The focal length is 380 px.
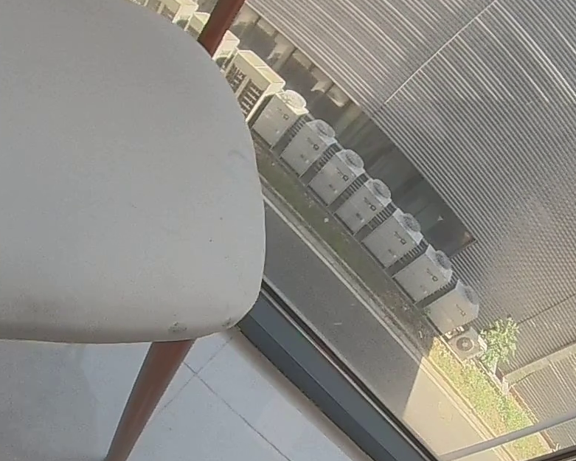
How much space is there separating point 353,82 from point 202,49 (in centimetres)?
28.2

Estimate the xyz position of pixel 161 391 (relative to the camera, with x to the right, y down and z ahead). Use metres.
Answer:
(-0.110, 0.128, 0.296)

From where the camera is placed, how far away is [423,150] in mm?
572

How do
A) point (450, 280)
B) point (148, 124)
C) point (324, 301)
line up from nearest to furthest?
point (148, 124), point (450, 280), point (324, 301)

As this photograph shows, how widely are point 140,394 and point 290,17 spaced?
0.572 meters

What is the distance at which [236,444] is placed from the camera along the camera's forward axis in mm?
567

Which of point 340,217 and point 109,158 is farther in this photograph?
point 340,217

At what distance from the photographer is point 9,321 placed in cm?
14.2

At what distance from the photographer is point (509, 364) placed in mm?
592

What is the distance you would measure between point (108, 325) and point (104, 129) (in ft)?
0.399

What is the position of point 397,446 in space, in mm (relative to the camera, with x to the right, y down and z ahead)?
(227, 440, 687)

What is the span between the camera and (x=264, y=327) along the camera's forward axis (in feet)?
2.308

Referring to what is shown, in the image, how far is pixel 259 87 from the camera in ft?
2.184

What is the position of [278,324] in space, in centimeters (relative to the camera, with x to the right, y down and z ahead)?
(-2.0, 17.8, 72.6)

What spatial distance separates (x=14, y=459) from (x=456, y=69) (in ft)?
2.583

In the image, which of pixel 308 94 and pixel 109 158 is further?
pixel 308 94

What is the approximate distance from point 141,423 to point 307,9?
60.2 cm

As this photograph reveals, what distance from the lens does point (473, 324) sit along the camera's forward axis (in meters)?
0.609

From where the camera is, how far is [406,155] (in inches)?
23.16

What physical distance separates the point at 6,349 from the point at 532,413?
915mm

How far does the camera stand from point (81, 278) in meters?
0.162

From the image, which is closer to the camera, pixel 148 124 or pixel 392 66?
pixel 148 124

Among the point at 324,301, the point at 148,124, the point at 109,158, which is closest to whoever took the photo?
the point at 109,158
